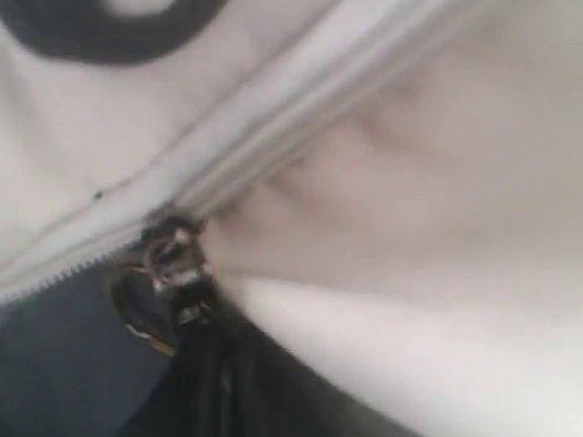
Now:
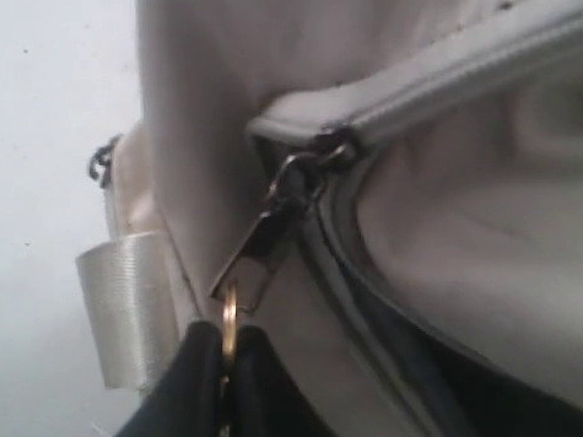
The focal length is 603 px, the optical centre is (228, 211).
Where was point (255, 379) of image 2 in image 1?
on the gripper
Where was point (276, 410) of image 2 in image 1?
on the gripper
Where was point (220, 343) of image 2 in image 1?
on the gripper
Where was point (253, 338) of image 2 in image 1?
on the gripper
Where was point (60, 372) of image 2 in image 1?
out of view
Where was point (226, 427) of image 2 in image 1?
on the gripper
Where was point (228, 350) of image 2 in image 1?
on the gripper
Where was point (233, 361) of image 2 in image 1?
on the gripper
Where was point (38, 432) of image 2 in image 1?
out of view
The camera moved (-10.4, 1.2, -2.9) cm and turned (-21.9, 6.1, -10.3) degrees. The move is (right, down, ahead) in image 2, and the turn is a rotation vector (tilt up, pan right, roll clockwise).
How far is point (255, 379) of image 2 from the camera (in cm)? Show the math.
In image 1: it moves with the camera, so can't triangulate
Depth by eye ≈ 9.4 cm
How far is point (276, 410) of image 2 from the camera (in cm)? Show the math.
In image 1: it moves with the camera, so can't triangulate
Depth by eye ≈ 8.6 cm
